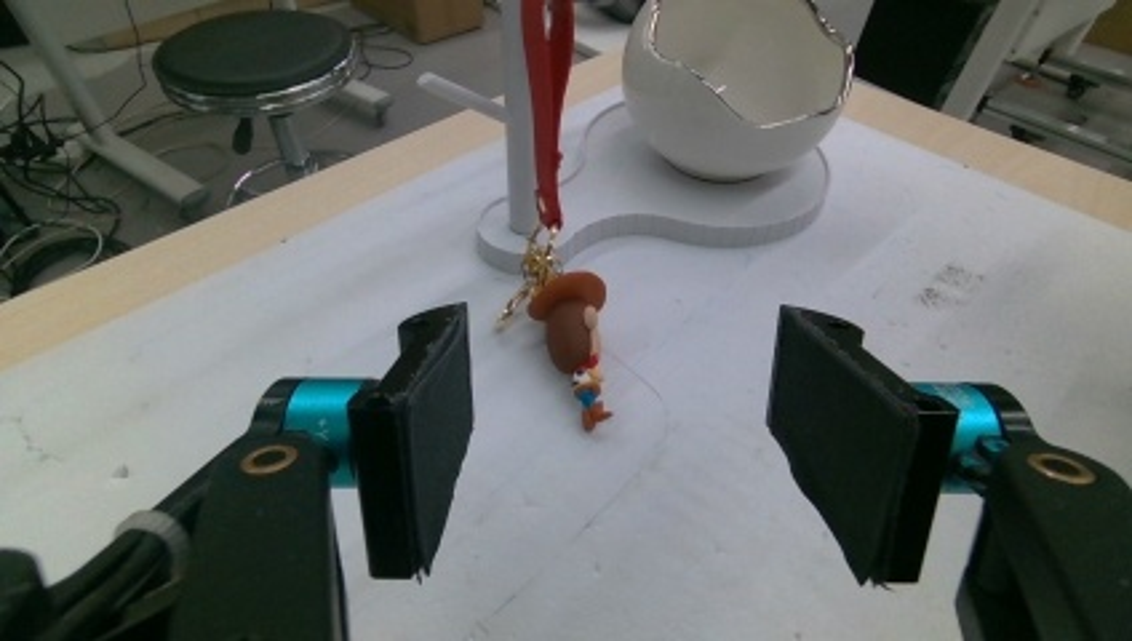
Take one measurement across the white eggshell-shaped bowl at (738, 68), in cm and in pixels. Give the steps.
Actual span ~ 12.8 cm
Edges: (626, 90), (847, 90)
Span in the image = 847 - 626 = 221 px
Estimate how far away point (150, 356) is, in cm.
27.5
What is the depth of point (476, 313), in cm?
30.3
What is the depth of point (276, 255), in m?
0.33
